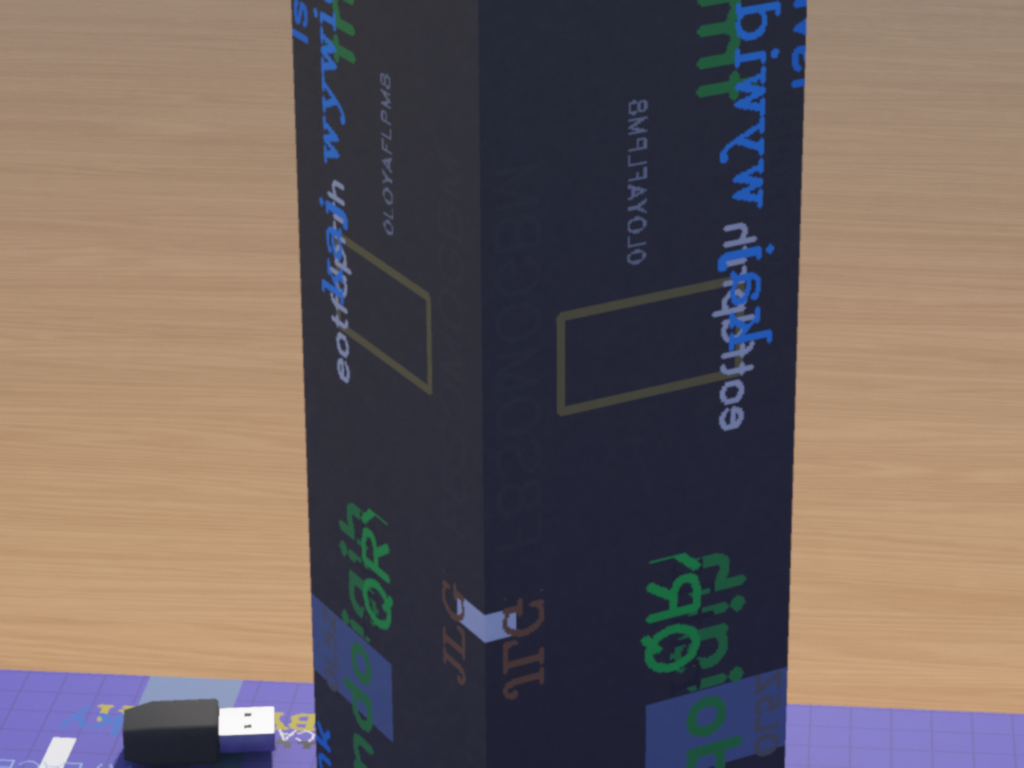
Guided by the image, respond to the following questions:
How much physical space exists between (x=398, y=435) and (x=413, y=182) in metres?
0.05

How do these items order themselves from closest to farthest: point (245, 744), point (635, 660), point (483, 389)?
point (483, 389) < point (635, 660) < point (245, 744)

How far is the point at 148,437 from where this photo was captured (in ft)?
9.74

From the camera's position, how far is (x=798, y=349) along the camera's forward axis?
3149 millimetres

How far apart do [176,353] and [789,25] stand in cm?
260.3

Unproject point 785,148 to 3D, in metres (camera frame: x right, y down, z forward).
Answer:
(0.048, -0.041, 0.581)

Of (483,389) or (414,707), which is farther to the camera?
(414,707)

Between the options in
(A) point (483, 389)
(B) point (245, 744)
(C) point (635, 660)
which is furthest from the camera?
(B) point (245, 744)

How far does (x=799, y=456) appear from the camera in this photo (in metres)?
2.92

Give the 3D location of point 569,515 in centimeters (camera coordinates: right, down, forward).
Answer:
(1.0, 2.3, 58.6)

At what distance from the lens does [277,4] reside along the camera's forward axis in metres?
4.23

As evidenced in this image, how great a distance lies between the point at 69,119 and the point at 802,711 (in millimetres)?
3151

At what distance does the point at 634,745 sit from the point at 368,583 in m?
0.06

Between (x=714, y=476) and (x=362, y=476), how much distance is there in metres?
0.07

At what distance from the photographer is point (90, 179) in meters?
3.61

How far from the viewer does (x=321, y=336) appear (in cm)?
62.4

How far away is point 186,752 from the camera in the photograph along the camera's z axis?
27.76 inches

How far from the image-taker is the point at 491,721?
0.59m

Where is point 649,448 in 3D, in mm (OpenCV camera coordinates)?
(24, 11, 589)

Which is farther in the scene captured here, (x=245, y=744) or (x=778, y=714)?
(x=245, y=744)

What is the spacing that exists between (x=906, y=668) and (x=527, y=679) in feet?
6.52

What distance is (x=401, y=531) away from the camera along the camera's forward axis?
1.997 feet
